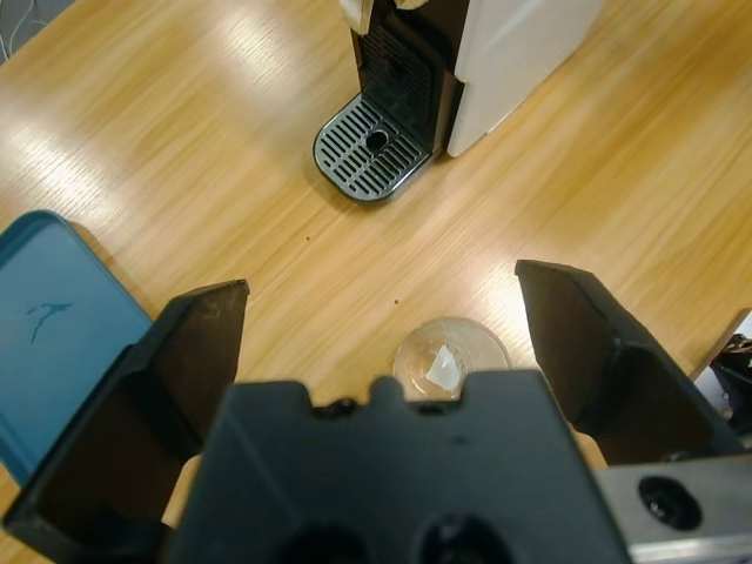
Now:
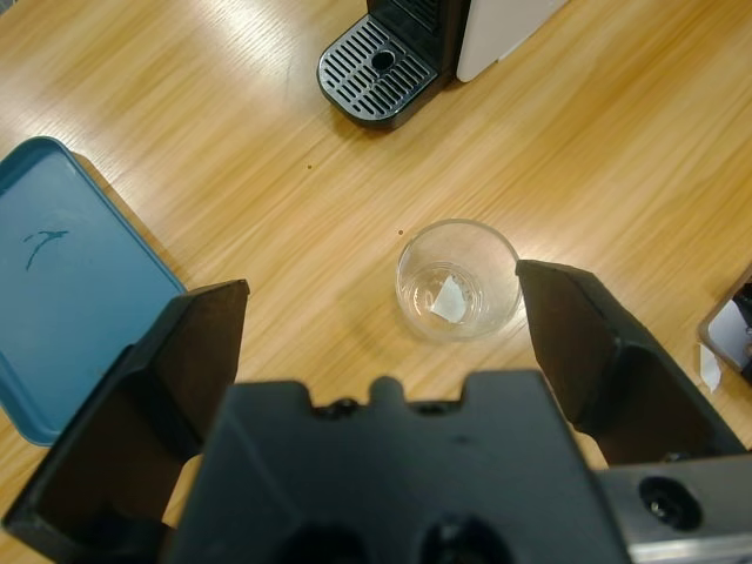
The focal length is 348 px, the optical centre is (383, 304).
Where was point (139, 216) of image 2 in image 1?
[141, 289]
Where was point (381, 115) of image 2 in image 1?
[376, 195]
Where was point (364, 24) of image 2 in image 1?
[358, 103]
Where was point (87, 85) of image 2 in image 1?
[84, 153]
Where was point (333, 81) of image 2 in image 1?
[329, 161]
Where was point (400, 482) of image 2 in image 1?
on the gripper
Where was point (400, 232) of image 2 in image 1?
[395, 301]
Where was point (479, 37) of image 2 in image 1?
[469, 122]
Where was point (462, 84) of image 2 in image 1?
[452, 158]
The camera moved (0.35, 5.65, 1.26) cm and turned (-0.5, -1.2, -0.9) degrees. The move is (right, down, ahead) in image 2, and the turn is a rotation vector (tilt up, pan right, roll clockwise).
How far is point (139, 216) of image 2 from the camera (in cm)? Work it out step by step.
In image 1: (141, 289)
Lens distortion: small
With the camera's turn undone = (141, 289) rotated by (0.5, 1.2, 0.9) degrees = (152, 282)
Shift in y = 282 - 216 = 66 px
Pixels from centre = 282 - 304 = -22 px
Depth = (focal length * move down - pixels from centre * move ahead) / shift = (348 * 5.65 - (-22) * 1.26) / 66 = (1966.2 - (-27.72)) / 66 = 1993.92 / 66 = 30.2 cm
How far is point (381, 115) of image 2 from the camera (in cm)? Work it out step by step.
In image 1: (376, 195)
Lens distortion: small
With the camera's turn undone = (376, 195) rotated by (0.5, 1.2, 0.9) degrees = (385, 192)
Shift in y = 192 - 115 = 77 px
Pixels from centre = 192 - 304 = -112 px
Depth = (focal length * move down - pixels from centre * move ahead) / shift = (348 * 5.65 - (-112) * 1.26) / 77 = (1966.2 - (-141.12)) / 77 = 2107.32 / 77 = 27.4 cm
